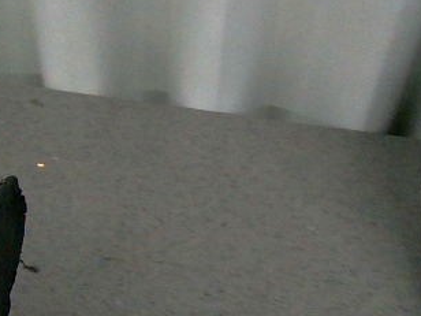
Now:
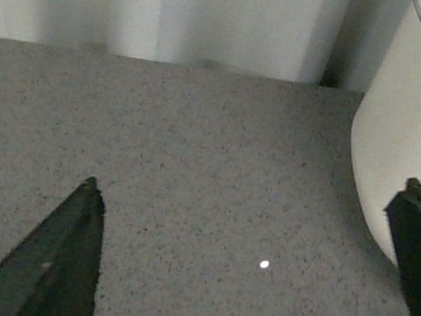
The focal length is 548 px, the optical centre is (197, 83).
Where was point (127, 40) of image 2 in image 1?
[188, 91]
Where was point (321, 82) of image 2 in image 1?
[391, 131]
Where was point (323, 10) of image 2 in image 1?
[389, 58]
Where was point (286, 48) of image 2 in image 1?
[351, 97]
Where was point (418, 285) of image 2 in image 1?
on the gripper
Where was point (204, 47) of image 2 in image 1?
[266, 97]
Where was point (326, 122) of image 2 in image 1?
[396, 175]
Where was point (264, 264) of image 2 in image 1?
out of view
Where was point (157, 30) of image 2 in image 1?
[218, 82]
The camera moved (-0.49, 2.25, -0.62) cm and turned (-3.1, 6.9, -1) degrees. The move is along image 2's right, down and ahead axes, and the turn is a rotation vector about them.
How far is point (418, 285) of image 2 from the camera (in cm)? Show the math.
In image 1: it moves with the camera, so can't triangulate
Estimated depth ~ 8.9 cm
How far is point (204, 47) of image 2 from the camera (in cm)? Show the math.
In image 1: (266, 97)
Lens distortion: small
Corrected for the turn = (266, 97) rotated by (3.1, -6.9, 1) degrees = (200, 68)
Disparity in y = 68 - 47 = 21 px
Pixels from centre = 68 - 83 = -15 px
Depth = (focal length * move down - pixels from centre * move ahead) / disparity = (548 * 2.25 - (-15) * (-0.62)) / 21 = (1233 - 9.3) / 21 = 1223.7 / 21 = 58.3 cm
